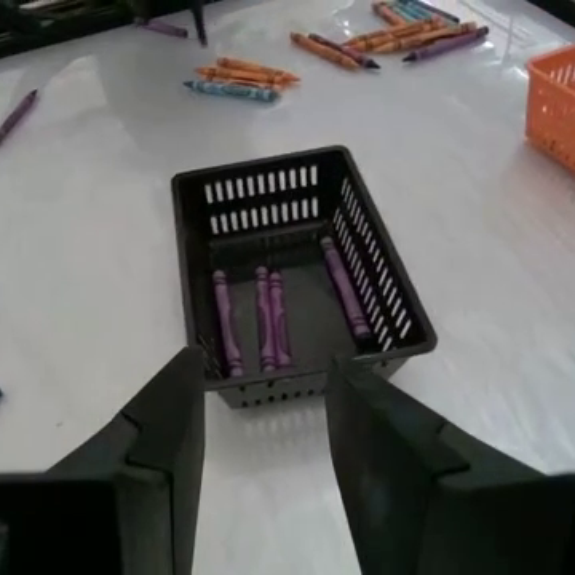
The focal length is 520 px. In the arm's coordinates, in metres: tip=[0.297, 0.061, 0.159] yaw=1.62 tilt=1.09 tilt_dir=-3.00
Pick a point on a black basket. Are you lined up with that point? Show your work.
Black basket: at (302, 273)
Where the gripper would land if it went straight down: (302, 565)
Error right in the image ≈ 0.018 m
Error up in the image ≈ 0.167 m
Image right, in the arm's axes = (cos(yaw), sin(yaw)) = (cos(1.62), sin(1.62)) = (-0.049, 0.999)
Image up, in the arm's axes = (-sin(yaw), cos(yaw)) = (-0.999, -0.049)
Move = error right × image right + error up × image up = 0.018 × (-0.049, 0.999) + 0.167 × (-0.999, -0.049) = (-0.168, 0.010) m
Goal = tip + move = (0.297, 0.061) + (-0.168, 0.010) = (0.129, 0.071) m
Length of the move = √((-0.168)² + 0.010²) = 0.168 m
Lined up (within 0.02 m)? 0.168 ≥ 0.02, so no
